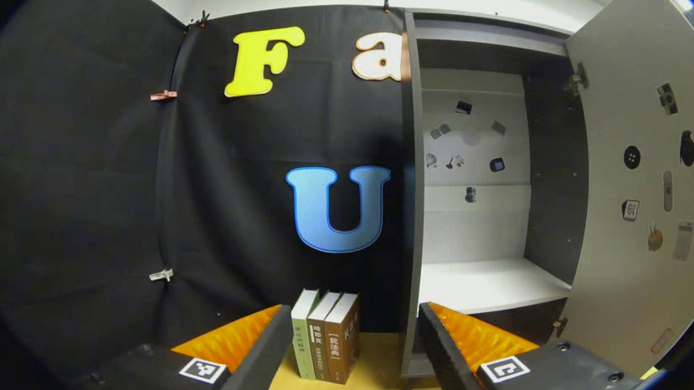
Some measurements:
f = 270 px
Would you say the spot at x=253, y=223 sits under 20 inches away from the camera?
no
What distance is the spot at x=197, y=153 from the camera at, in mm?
About 769 millimetres from the camera.
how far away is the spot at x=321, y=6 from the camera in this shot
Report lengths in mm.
777 millimetres from the camera.
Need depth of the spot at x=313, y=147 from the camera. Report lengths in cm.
That's 80.4 centimetres.
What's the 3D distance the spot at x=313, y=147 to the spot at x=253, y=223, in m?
They're about 0.333 metres apart.
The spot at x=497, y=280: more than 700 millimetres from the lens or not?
no
